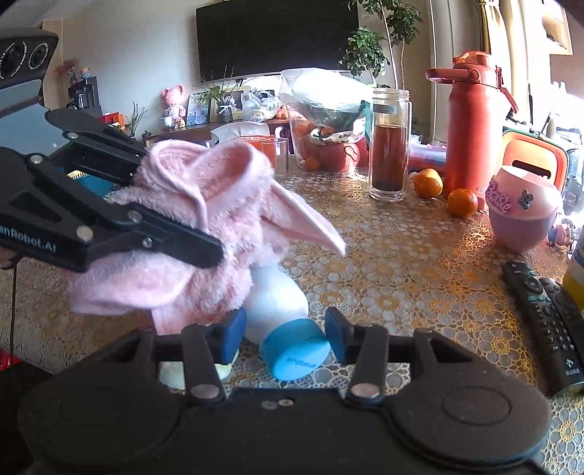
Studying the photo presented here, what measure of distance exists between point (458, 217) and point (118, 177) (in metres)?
0.424

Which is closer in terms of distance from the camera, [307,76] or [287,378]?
[287,378]

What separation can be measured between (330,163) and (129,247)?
500 millimetres

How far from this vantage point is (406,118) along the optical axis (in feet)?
1.119

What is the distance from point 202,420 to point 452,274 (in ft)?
0.905

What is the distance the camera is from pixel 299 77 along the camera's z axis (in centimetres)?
43.8

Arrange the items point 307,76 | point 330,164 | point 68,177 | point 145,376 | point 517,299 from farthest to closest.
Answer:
point 330,164 → point 307,76 → point 517,299 → point 68,177 → point 145,376

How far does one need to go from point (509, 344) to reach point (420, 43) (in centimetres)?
194.7

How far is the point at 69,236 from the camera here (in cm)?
7.6

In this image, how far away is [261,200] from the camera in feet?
0.421

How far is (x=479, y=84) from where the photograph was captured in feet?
0.913

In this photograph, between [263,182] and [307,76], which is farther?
[307,76]

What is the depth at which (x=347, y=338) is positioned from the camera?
0.100 m

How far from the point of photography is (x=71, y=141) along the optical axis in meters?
0.108

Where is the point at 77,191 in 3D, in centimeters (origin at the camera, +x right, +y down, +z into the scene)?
(-8.7, -2.4, 8.7)

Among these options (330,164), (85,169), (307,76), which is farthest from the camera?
(330,164)

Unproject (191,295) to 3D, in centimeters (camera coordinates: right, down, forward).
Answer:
(-4.7, 2.3, 12.7)

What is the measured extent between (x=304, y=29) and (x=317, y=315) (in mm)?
1974

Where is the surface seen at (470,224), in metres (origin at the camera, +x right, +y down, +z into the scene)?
(0.274, -0.037, 0.335)

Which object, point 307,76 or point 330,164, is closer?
point 307,76

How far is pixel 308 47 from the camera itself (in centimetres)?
148.7

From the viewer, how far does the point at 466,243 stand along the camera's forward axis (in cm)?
29.3

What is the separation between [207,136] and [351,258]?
1.932m
